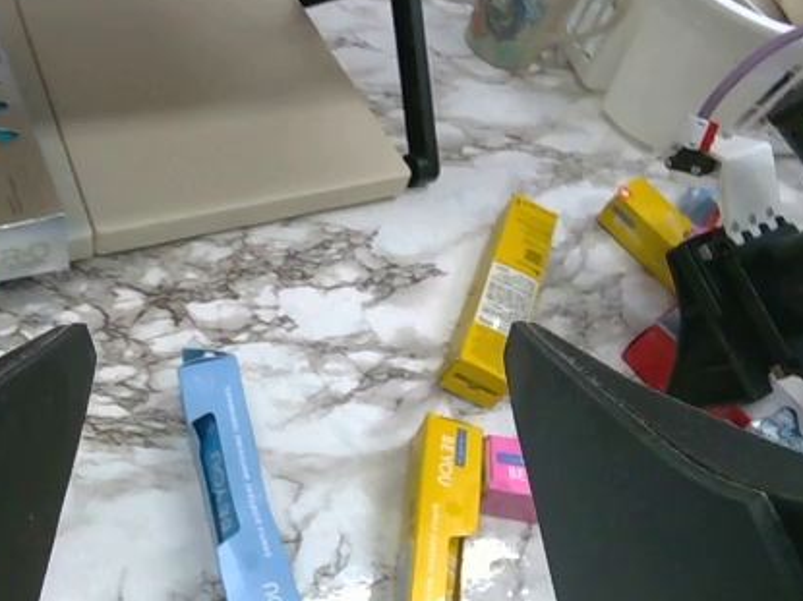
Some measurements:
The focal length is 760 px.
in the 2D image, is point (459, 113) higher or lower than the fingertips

higher

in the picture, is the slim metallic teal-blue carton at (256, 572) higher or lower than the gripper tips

lower

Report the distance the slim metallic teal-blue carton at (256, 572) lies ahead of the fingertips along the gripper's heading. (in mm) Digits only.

25

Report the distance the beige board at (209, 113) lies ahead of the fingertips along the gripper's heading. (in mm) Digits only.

340

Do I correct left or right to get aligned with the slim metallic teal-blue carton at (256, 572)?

left

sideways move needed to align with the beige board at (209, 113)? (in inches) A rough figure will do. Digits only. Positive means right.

-3

